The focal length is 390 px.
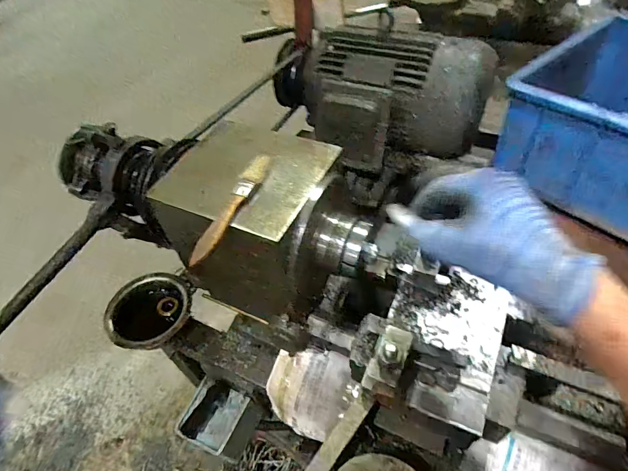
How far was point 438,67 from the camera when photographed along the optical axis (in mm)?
603

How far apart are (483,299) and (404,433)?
0.162m

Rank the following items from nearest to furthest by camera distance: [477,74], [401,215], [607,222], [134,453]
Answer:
1. [401,215]
2. [607,222]
3. [477,74]
4. [134,453]

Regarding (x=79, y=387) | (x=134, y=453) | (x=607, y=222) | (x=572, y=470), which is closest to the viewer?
(x=572, y=470)

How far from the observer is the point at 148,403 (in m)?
1.302

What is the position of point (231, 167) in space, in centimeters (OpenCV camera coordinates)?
(-11.0, -9.1, 52.3)

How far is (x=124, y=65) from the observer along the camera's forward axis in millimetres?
959

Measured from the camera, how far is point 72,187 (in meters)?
0.571

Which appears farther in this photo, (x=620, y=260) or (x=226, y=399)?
(x=226, y=399)

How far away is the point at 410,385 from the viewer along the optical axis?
1.225 ft

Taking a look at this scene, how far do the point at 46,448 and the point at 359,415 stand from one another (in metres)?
1.336

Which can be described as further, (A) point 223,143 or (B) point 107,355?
(B) point 107,355

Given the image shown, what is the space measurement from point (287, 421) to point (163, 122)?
84.9 centimetres

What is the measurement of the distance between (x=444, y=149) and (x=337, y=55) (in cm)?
23.9

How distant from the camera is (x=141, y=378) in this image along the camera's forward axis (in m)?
1.369

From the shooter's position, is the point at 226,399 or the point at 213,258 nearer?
the point at 213,258

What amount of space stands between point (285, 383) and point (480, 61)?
568 mm

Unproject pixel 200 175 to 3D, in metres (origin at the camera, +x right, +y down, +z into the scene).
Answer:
(-0.141, -0.075, 0.488)

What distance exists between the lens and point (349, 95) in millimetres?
613

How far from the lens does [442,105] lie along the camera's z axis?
0.614 meters

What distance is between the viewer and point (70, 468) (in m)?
1.193

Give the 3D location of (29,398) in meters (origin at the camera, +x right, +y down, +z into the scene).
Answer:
(-0.970, 0.555, 1.335)

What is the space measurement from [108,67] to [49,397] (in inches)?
43.95
